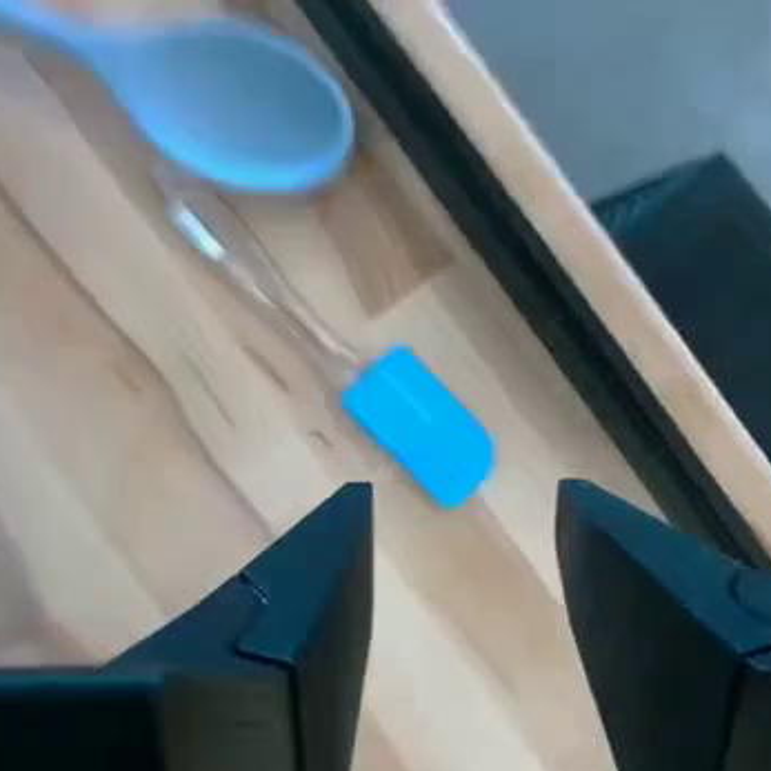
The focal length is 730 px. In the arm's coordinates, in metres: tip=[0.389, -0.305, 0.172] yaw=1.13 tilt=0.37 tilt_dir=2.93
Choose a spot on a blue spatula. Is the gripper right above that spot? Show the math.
Blue spatula: pixel (423, 427)
Going straight down, the gripper lands at: (479, 445)
Error right in the picture ~ -0.021 m
Error up in the picture ~ 0.007 m
Picture right, in the arm's axes = (cos(yaw), sin(yaw)) = (cos(1.13), sin(1.13)) = (0.427, 0.904)
Picture up, in the arm's axes = (-sin(yaw), cos(yaw)) = (-0.904, 0.427)
Move = error right * picture right + error up * picture up = -0.021 * (0.427, 0.904) + 0.007 * (-0.904, 0.427) = (-0.015, -0.016) m
Target = tip + move = (0.389, -0.305) + (-0.015, -0.016) = (0.374, -0.321) m
Distance to move = sqrt((-0.015)**2 + (-0.016)**2) = 0.022 m
Lined up (within 0.02 m)? 0.022 >= 0.02, so no
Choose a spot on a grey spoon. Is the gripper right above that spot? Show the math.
Grey spoon: pixel (203, 94)
Going straight down, the gripper lands at: (479, 445)
Error right in the picture ~ -0.099 m
Error up in the picture ~ 0.127 m
Picture right, in the arm's axes = (cos(yaw), sin(yaw)) = (cos(1.13), sin(1.13)) = (0.427, 0.904)
Picture up, in the arm's axes = (-sin(yaw), cos(yaw)) = (-0.904, 0.427)
Move = error right * picture right + error up * picture up = -0.099 * (0.427, 0.904) + 0.127 * (-0.904, 0.427) = (-0.157, -0.035) m
Target = tip + move = (0.389, -0.305) + (-0.157, -0.035) = (0.232, -0.340) m
Distance to move = sqrt((-0.157)**2 + (-0.035)**2) = 0.161 m
Lined up (within 0.02 m)? 0.161 >= 0.02, so no
